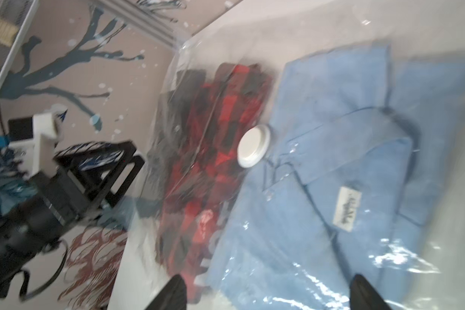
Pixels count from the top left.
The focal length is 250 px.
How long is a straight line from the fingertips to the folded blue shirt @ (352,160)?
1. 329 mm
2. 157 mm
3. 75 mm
2.
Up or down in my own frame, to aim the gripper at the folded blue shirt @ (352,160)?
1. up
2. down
2.
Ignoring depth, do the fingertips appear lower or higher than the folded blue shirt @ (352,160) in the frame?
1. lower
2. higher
1.
